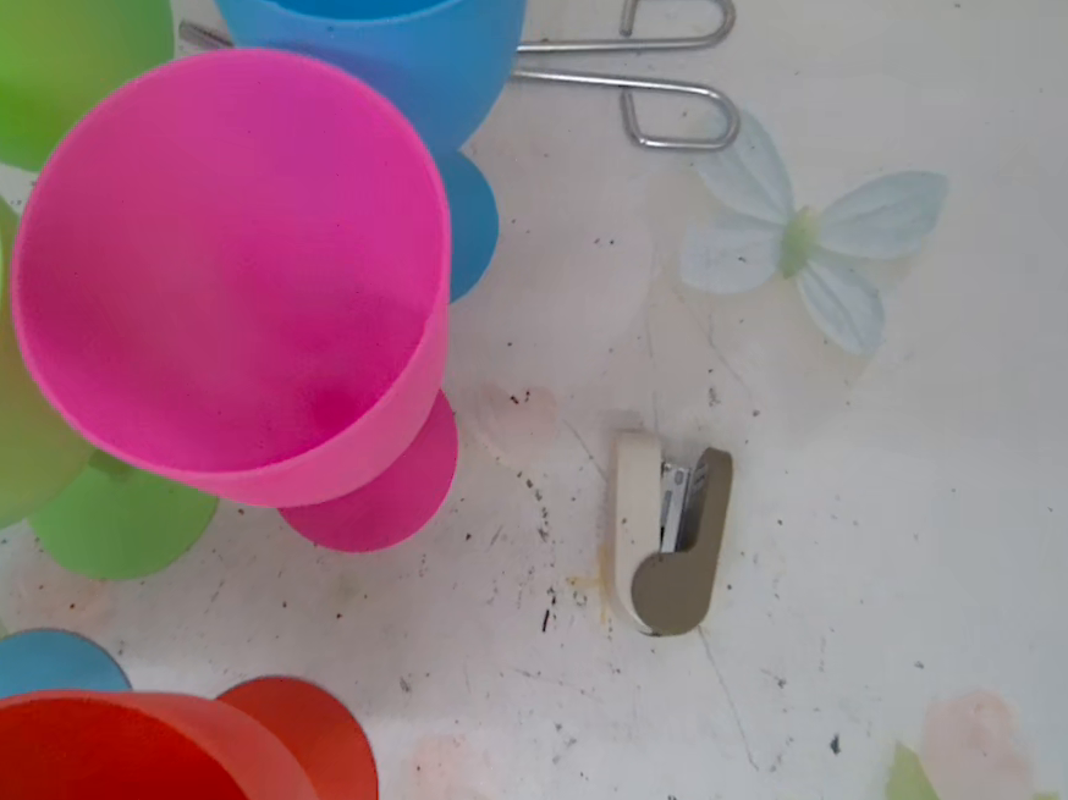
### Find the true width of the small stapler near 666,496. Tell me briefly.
That'd be about 0.036 m.

